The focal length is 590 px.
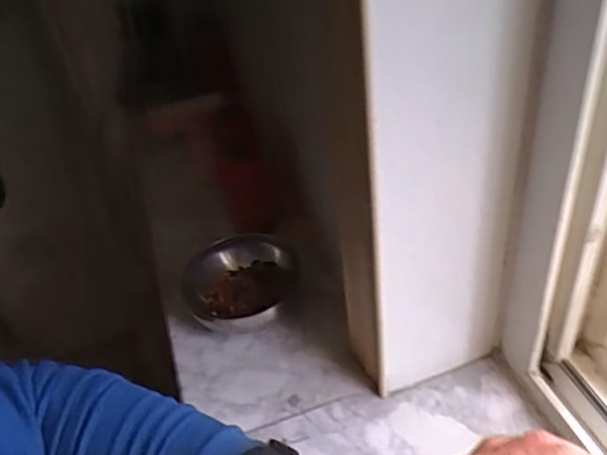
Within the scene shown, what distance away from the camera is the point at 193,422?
0.34 m

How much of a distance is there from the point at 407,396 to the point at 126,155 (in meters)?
0.57

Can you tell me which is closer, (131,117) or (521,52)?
(521,52)

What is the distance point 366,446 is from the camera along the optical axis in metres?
0.45

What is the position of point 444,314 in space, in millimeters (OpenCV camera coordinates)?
(107, 66, 447)

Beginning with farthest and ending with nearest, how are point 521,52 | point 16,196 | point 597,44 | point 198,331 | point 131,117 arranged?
1. point 16,196
2. point 131,117
3. point 198,331
4. point 521,52
5. point 597,44

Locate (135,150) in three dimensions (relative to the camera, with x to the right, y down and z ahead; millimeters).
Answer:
(-243, -111, 852)

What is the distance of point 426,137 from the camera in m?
0.34

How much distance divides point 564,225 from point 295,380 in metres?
0.25

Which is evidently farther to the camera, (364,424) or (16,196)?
(16,196)

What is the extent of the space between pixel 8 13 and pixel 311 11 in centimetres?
46.2

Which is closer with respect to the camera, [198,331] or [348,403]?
[348,403]

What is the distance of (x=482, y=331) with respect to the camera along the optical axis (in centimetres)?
47.1

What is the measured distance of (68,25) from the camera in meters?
0.73

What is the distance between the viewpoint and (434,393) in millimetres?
472

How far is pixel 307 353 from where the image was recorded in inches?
20.29

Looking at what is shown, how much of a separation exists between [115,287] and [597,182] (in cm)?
116.6

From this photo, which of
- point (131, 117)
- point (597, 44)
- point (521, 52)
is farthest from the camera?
point (131, 117)

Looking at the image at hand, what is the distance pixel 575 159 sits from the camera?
1.095ft

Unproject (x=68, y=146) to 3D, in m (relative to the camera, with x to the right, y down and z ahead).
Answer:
(-0.371, -0.128, 0.931)

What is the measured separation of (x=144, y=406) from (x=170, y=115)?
0.58 meters

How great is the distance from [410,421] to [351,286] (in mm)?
124

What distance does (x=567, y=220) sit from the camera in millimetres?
362
